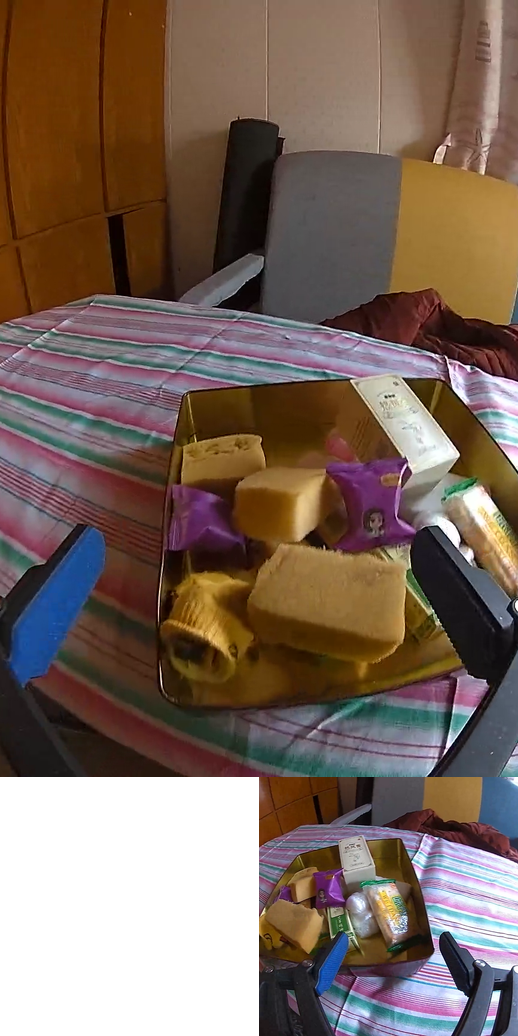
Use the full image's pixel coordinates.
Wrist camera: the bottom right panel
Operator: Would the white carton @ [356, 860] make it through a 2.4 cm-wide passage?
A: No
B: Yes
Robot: A
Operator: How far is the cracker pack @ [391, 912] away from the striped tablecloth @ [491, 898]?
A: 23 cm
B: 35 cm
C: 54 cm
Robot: A
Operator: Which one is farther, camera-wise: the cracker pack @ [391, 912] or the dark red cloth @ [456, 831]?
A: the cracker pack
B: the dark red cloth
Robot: B
